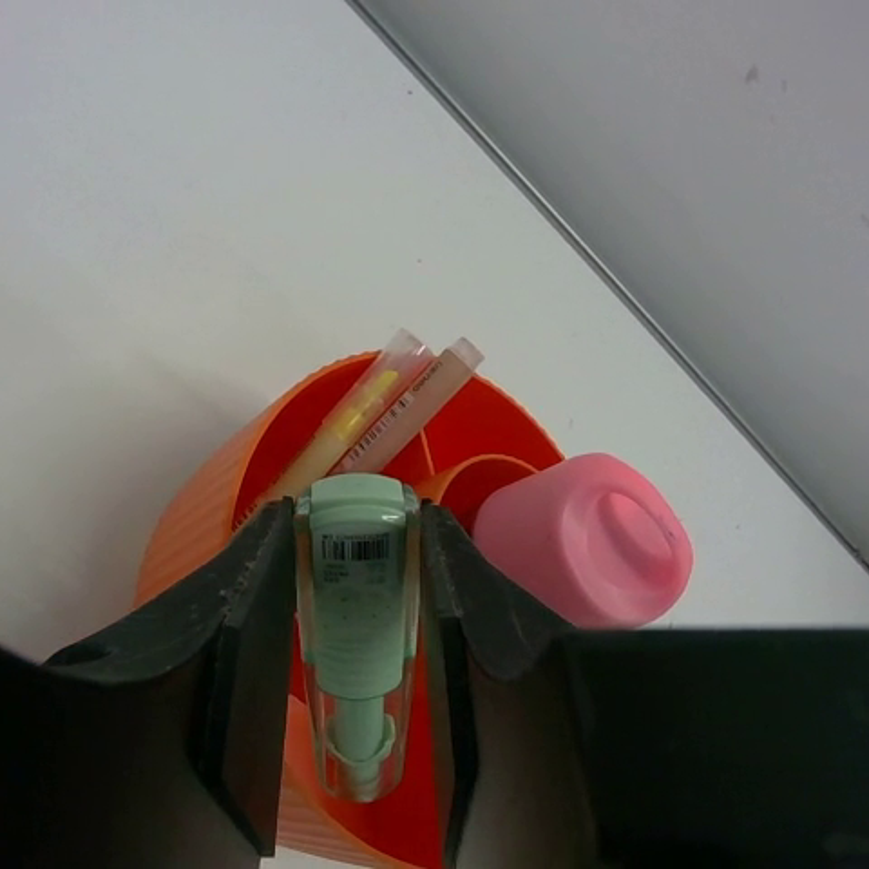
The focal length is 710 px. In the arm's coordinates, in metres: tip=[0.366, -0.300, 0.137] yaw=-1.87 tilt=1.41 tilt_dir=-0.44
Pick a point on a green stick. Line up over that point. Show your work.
Green stick: pixel (357, 625)
Going straight down, the gripper lands at: (358, 523)
Gap right in the image ~ 0.006 m
Gap up in the image ~ -0.019 m
Image right, in the arm's axes = (cos(yaw), sin(yaw)) = (cos(-1.87), sin(-1.87)) = (-0.295, -0.956)
Image up, in the arm's axes = (-sin(yaw), cos(yaw)) = (0.956, -0.295)
Move = gap right * image right + gap up * image up = 0.006 * (-0.295, -0.956) + (-0.019) * (0.956, -0.295) = (-0.020, 0.000) m
Target = tip + move = (0.366, -0.300) + (-0.020, 0.000) = (0.346, -0.300) m
Length of the move = sqrt((-0.020)**2 + 0.000**2) = 0.02000 m
Lined up before moving (within 0.02 m)? 0.02000 >= 0.02, so no
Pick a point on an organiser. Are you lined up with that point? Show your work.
Organiser: pixel (207, 507)
Going straight down, the gripper lands at: (358, 523)
Gap right in the image ~ -0.010 m
Gap up in the image ~ 0.018 m
Image right, in the arm's axes = (cos(yaw), sin(yaw)) = (cos(-1.87), sin(-1.87)) = (-0.295, -0.956)
Image up, in the arm's axes = (-sin(yaw), cos(yaw)) = (0.956, -0.295)
Move = gap right * image right + gap up * image up = -0.010 * (-0.295, -0.956) + 0.018 * (0.956, -0.295) = (0.020, 0.004) m
Target = tip + move = (0.366, -0.300) + (0.020, 0.004) = (0.386, -0.296) m
Length of the move = sqrt(0.020**2 + 0.004**2) = 0.02040 m
Lined up (within 0.02 m)? 0.02040 >= 0.02, so no
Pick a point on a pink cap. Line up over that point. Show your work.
Pink cap: pixel (587, 540)
Going straight down, the gripper lands at: (358, 523)
Gap right in the image ~ 0.046 m
Gap up in the image ~ 0.000 m
Image right, in the arm's axes = (cos(yaw), sin(yaw)) = (cos(-1.87), sin(-1.87)) = (-0.295, -0.956)
Image up, in the arm's axes = (-sin(yaw), cos(yaw)) = (0.956, -0.295)
Move = gap right * image right + gap up * image up = 0.046 * (-0.295, -0.956) + 0.000 * (0.956, -0.295) = (-0.014, -0.044) m
Target = tip + move = (0.366, -0.300) + (-0.014, -0.044) = (0.352, -0.344) m
Length of the move = sqrt((-0.014)**2 + (-0.044)**2) = 0.046 m
Lined up before moving (within 0.02 m)? 0.046 >= 0.02, so no
